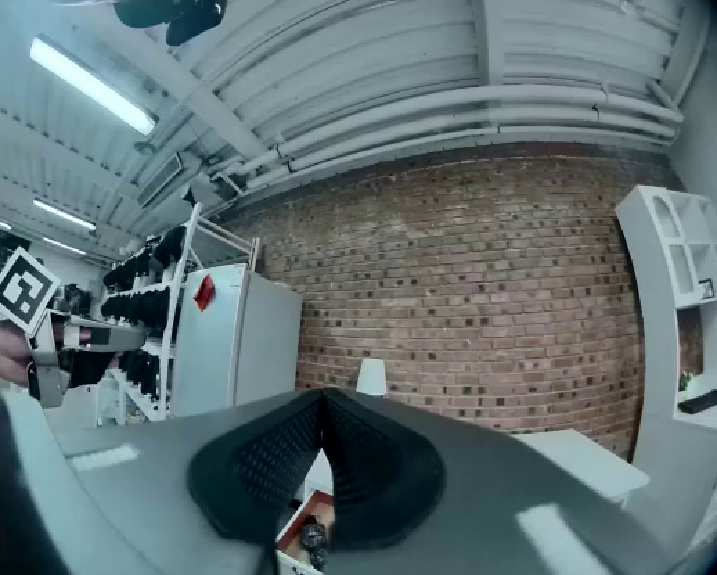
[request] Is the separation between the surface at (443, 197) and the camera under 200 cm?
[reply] yes
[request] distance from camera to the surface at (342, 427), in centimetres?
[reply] 9.0
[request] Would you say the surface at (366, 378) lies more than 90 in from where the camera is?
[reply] no
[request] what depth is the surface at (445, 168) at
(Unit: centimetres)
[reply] 129.2
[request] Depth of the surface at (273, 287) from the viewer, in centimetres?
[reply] 104.8
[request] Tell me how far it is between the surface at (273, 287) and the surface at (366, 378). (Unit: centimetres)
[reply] 67.5
